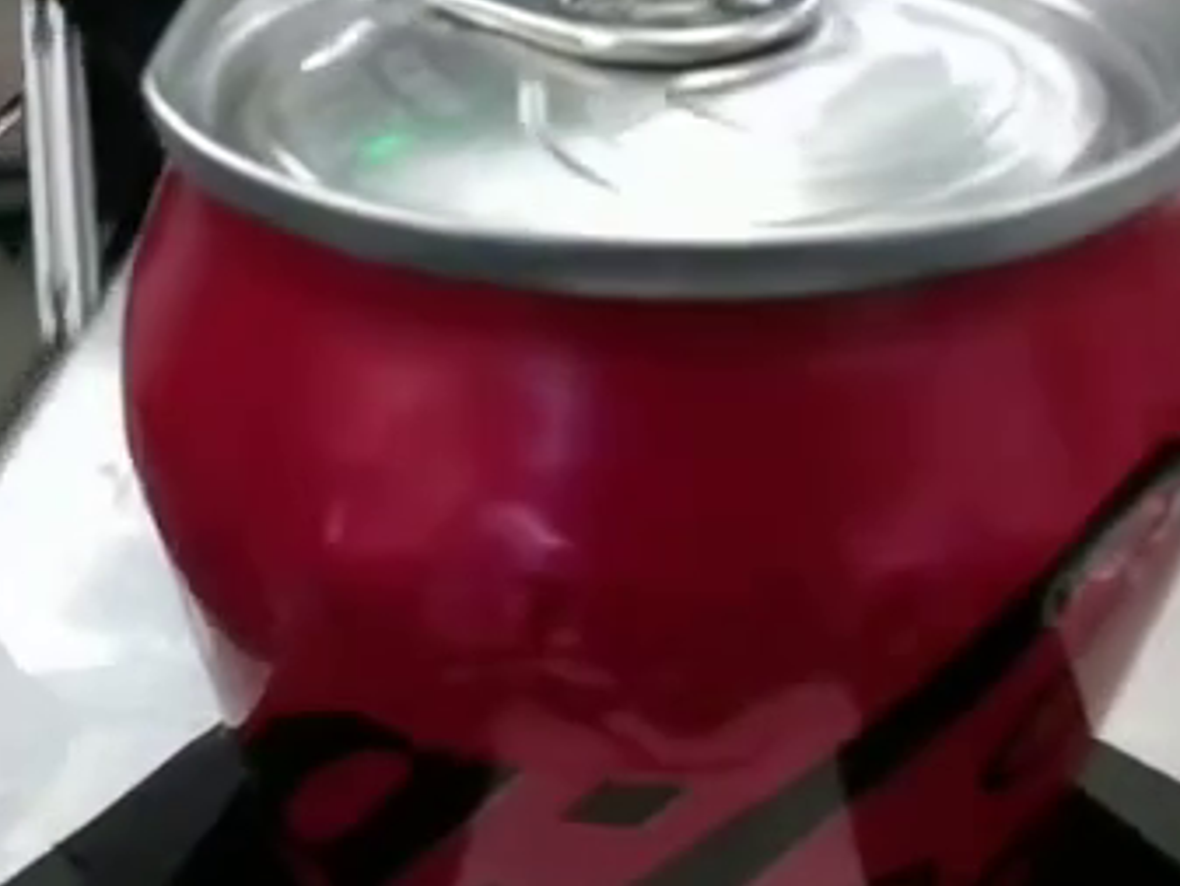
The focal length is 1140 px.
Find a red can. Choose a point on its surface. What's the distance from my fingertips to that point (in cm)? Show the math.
Where the fingertips would meet: pixel (635, 777), depth ~ 10.9 cm
Red can: pixel (684, 327), depth ~ 5.6 cm
Forward = object depth - fingertip depth = 5.6 - 10.9 = -5.3 cm
Right of the fingertips ~ -0.3 cm
Down from the fingertips ~ -3.1 cm
Straight-line distance = sqrt(forward**2 + right**2 + down**2) = sqrt((-5.3)**2 + (-0.3)**2 + (-3.1)**2) = 6.1 cm
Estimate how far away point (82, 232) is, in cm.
51.5
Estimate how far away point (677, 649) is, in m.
0.059
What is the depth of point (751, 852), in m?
0.068
